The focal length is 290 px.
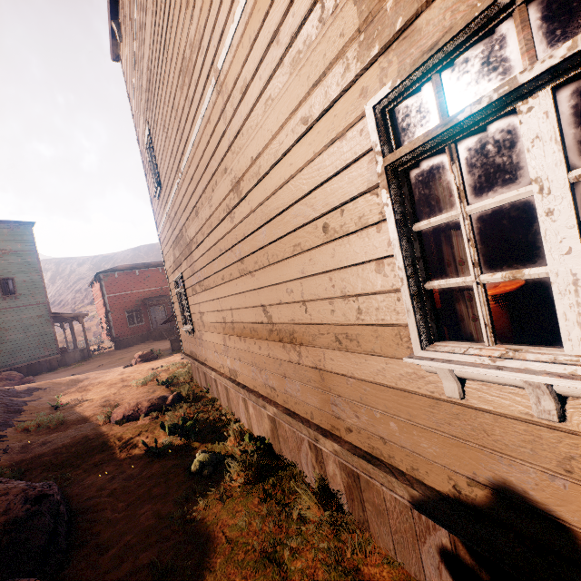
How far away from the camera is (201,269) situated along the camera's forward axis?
5680 mm

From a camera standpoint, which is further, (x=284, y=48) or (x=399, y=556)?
(x=399, y=556)

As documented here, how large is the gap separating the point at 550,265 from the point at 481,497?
1260 mm

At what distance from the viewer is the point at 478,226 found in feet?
40.1

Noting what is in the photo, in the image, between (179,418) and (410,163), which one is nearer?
(410,163)

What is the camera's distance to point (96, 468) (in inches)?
201

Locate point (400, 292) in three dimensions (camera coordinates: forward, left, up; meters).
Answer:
(1.75, -0.66, -0.01)

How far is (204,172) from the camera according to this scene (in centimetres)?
443

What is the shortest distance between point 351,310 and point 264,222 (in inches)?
56.4

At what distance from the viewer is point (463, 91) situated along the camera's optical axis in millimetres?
1420

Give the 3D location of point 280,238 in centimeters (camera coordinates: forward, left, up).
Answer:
(284, 10, 51)

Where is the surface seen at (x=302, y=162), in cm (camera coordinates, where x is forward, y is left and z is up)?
(230, -10, 102)

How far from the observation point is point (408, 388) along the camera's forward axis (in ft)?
5.94

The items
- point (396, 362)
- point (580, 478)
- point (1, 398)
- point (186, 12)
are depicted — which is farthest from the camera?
point (1, 398)

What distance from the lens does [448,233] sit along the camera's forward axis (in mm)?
1599

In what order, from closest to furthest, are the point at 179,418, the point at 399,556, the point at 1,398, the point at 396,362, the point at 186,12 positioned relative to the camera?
the point at 396,362 → the point at 399,556 → the point at 186,12 → the point at 179,418 → the point at 1,398

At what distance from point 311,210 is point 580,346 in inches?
69.1

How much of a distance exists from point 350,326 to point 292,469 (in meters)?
2.58

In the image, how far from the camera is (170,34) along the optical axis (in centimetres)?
457

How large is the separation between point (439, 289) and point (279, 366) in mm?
2192

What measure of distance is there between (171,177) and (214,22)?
12.5ft

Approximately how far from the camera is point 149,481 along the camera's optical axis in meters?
4.39

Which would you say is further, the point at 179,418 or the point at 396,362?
the point at 179,418
